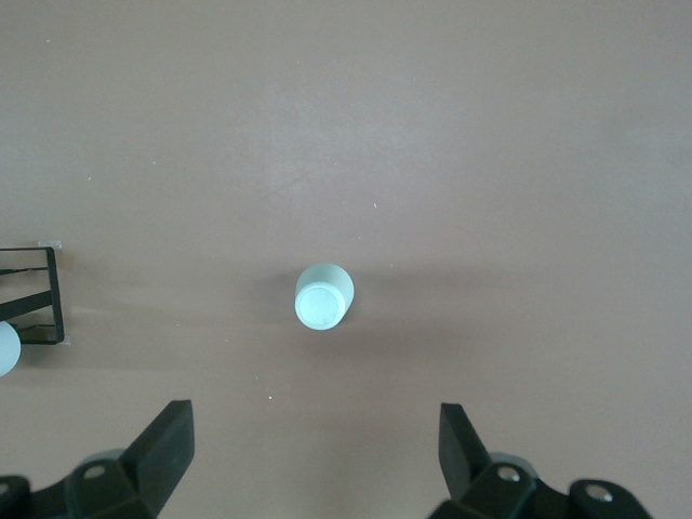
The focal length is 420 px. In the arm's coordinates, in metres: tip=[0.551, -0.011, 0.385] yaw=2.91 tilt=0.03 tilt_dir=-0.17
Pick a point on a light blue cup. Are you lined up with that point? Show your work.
Light blue cup: at (325, 289)
Going straight down, the gripper lands at: (345, 274)
Error right in the image ≈ -0.019 m
Error up in the image ≈ -0.006 m
Image right, in the arm's axes = (cos(yaw), sin(yaw)) = (cos(2.91), sin(2.91)) = (-0.973, 0.230)
Image up, in the arm's axes = (-sin(yaw), cos(yaw)) = (-0.230, -0.973)
Move = error right · image right + error up · image up = -0.019 · (-0.973, 0.230) + (-0.006) · (-0.230, -0.973) = (0.020, 0.001) m
Goal = tip + move = (0.551, -0.011) + (0.020, 0.001) = (0.571, -0.010) m
Length of the move = √(0.020² + 0.001²) = 0.02002 m
Lined up (within 0.02 m)? 0.02002 ≥ 0.02, so no
